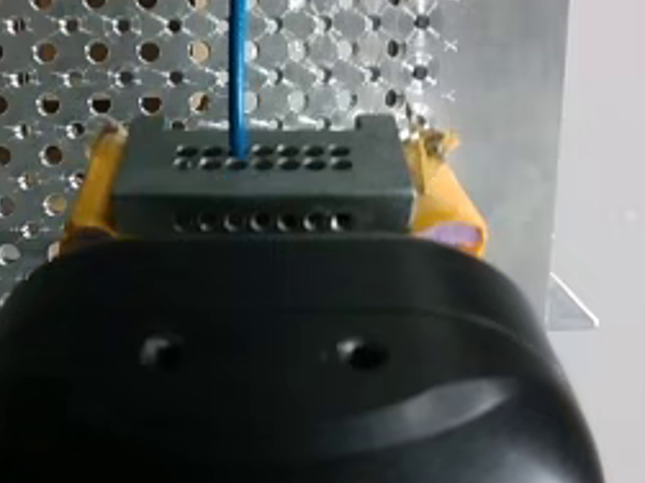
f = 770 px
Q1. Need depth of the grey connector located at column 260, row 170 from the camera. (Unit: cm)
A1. Depth: 11.4 cm.

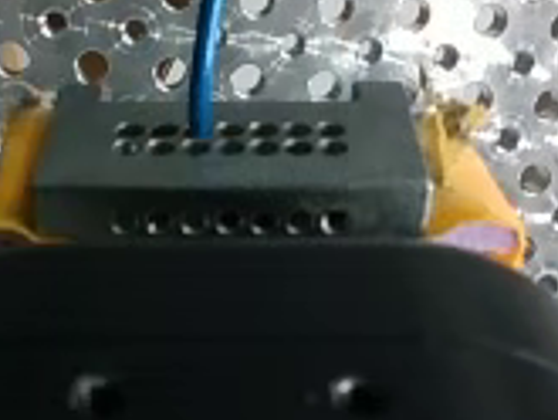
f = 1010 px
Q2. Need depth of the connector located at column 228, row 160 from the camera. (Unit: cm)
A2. Depth: 11.5 cm.

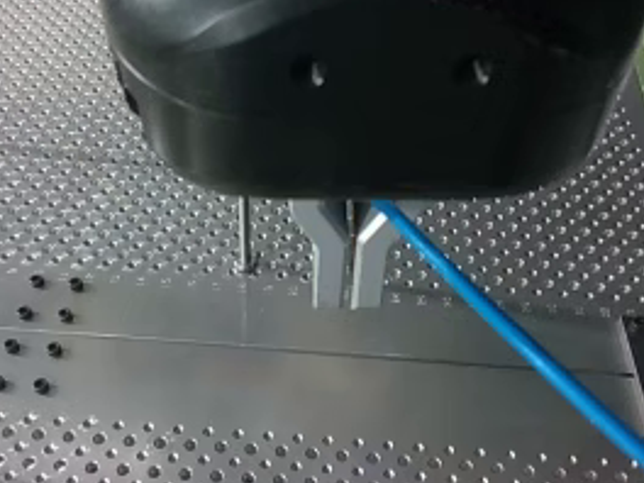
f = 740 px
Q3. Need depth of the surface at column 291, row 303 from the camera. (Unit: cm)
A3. Depth: 56.8 cm.

